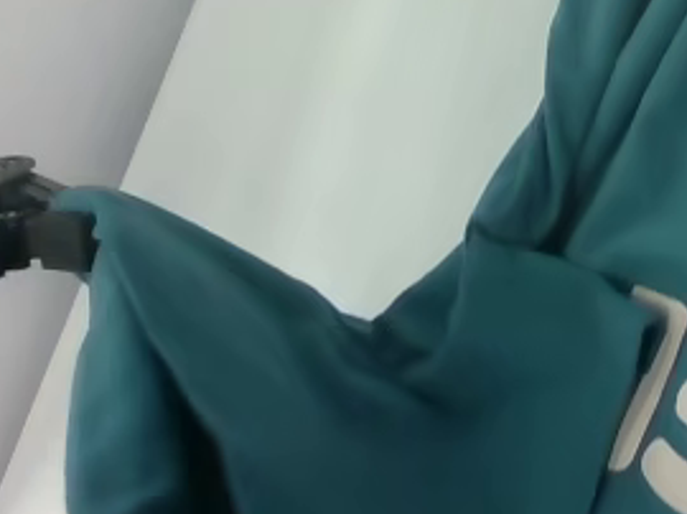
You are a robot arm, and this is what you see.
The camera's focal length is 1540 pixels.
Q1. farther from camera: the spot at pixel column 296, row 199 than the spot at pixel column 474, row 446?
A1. yes

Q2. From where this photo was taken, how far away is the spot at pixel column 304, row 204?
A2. about 27.4 in

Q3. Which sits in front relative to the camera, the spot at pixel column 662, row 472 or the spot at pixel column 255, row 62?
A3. the spot at pixel column 662, row 472

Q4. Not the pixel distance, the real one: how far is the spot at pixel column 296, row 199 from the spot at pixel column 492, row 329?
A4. about 10.2 in

